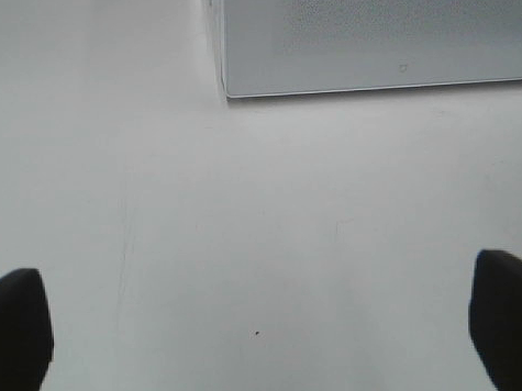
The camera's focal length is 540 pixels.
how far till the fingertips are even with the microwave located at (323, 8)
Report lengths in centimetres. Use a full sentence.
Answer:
The approach depth from the fingertips to the microwave located at (323, 8) is about 38 centimetres.
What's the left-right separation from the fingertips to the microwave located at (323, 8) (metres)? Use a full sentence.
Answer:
Compared with the fingertips, the microwave located at (323, 8) sits off to the side by 0.06 metres to the right.
